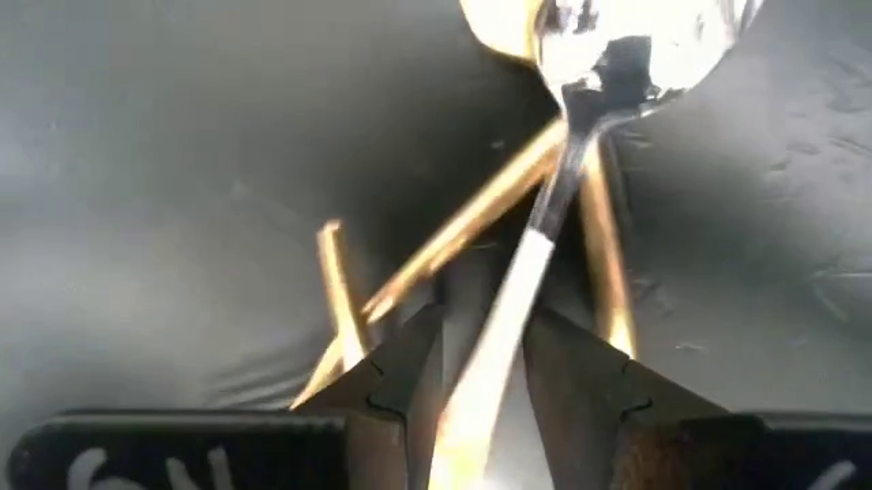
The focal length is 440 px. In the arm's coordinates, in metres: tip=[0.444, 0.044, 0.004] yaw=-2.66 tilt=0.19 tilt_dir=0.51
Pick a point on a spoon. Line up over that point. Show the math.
Spoon: at (579, 150)
Where the gripper would land: (482, 322)
Offset right in the picture: about 0.018 m
Offset up in the picture: about 0.044 m
Picture right, in the arm's axes = (cos(yaw), sin(yaw)) = (cos(-2.66), sin(-2.66)) = (-0.886, -0.463)
Picture up, in the arm's axes = (-sin(yaw), cos(yaw)) = (0.463, -0.886)
Move = offset right * picture right + offset up * picture up = 0.018 * (-0.886, -0.463) + 0.044 * (0.463, -0.886) = (0.004, -0.047) m
Target = tip + move = (0.444, 0.044) + (0.004, -0.047) = (0.448, -0.003) m
Distance to move = sqrt(0.004^2 + (-0.047)^2) = 0.047 m
Already lined up (within 0.02 m)? 0.047 >= 0.02, so no
